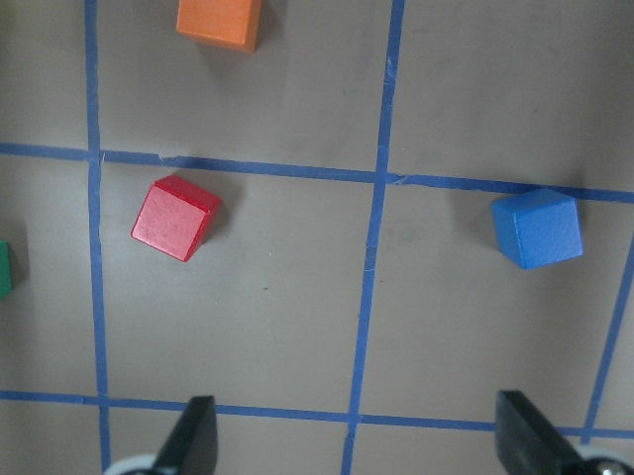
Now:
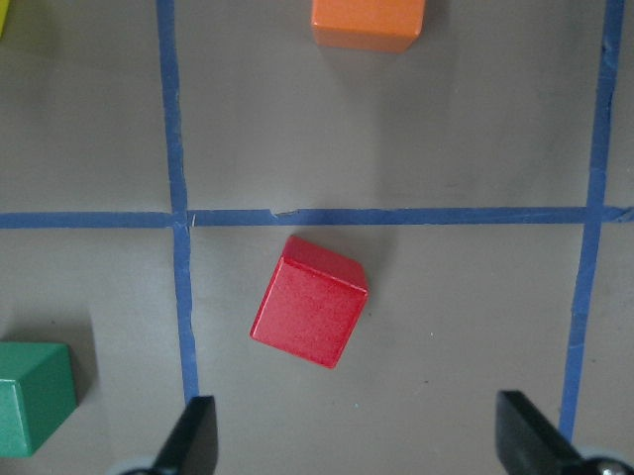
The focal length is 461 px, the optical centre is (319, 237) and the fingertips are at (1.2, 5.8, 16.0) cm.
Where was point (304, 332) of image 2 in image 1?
[166, 235]
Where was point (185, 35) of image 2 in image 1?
[104, 25]
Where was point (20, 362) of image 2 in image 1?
out of view
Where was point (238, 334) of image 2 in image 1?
[131, 243]
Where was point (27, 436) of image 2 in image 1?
out of view
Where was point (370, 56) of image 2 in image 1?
[230, 53]
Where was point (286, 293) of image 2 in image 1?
[155, 207]
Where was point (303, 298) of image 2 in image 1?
[166, 211]
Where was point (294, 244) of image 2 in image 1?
[169, 178]
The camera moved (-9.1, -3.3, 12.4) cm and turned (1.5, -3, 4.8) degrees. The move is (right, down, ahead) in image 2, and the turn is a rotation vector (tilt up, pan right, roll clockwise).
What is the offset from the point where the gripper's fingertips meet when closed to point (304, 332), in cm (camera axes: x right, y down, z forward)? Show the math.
In image 1: (166, 235)
Lens distortion: small
With the camera's turn undone = (166, 235) rotated by (-1.5, 3, -4.8) degrees = (193, 259)
Disparity in x = 193 − 304 = -111 px
Pixels from centre = 193 − 319 = -126 px
Depth = (focal length × move right − pixels from centre × move ahead) / disparity = (461 × (-9.1) − (-126) × 12.4) / (-111) = (-4195.1 − (-1562.4)) / (-111) = -2632.7 / (-111) = 23.7 cm
Right of the camera = (x − centre x) × depth / focal length = (304 − 319) × 23.7 / 461 = -0.8 cm
Down from the camera = (y − centre y) × depth / focal length = (332 − 237) × 23.7 / 461 = 4.9 cm
From the fingertips = (right, down, depth) − fingertips = (-0.8, 4.9, 23.7) − (1.2, 5.8, 16.0) = (-2.0, -0.9, 7.7) cm
Between the fingers? no
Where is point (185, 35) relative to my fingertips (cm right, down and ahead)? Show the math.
In image 1: (104, 25)
Lens distortion: small
With the camera's turn undone = (104, 25) rotated by (-1.5, 3, -4.8) degrees = (119, 61)
Disparity in x = 119 − 185 = -66 px
Pixels from centre = 119 − 319 = -200 px
Depth = (focal length × move right − pixels from centre × move ahead) / disparity = (461 × (-9.1) − (-200) × 12.4) / (-66) = (-4195.1 − (-2480)) / (-66) = -1715.1 / (-66) = 26.0 cm
Right of the camera = (x − centre x) × depth / focal length = (185 − 319) × 26.0 / 461 = -7.6 cm
Down from the camera = (y − centre y) × depth / focal length = (35 − 237) × 26.0 / 461 = -11.4 cm
From the fingertips = (right, down, depth) − fingertips = (-7.6, -11.4, 26.0) − (1.2, 5.8, 16.0) = (-8.8, -17.2, 10.0) cm
Between the fingers? no
